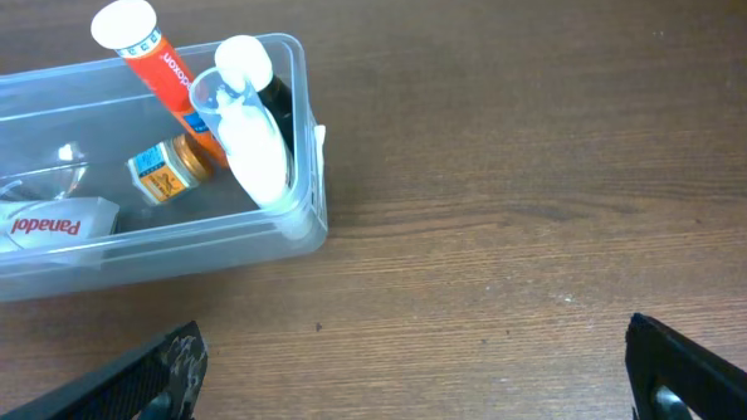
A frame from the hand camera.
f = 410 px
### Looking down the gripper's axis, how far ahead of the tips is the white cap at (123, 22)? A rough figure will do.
0.17 meters

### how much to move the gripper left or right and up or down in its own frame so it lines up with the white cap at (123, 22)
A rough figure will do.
Left: 0.16 meters and up: 0.07 meters

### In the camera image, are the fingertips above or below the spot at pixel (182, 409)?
Above

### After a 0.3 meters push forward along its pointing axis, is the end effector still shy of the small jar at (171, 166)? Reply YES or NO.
NO

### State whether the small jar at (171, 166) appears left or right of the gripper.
Left

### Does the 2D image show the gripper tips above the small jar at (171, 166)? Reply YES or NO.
NO

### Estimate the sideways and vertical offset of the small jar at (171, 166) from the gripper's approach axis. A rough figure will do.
Left: 0.17 meters and down: 0.03 meters

